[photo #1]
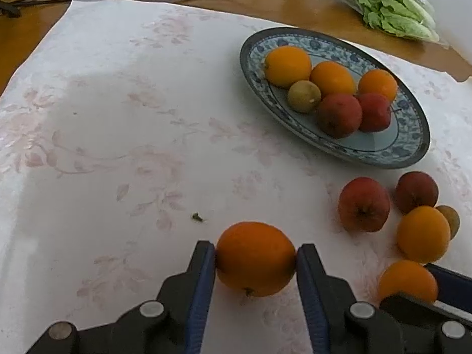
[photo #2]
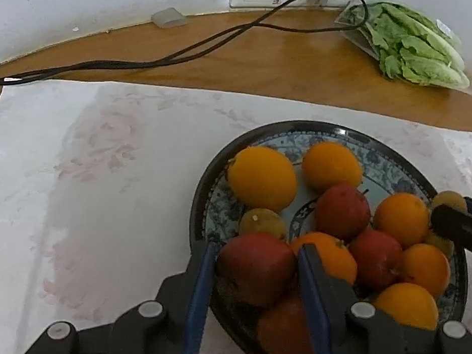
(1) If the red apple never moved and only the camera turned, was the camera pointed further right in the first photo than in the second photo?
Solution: no
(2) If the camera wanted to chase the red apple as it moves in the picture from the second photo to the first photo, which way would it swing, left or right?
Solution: right
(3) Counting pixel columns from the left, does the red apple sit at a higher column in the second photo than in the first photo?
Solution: no
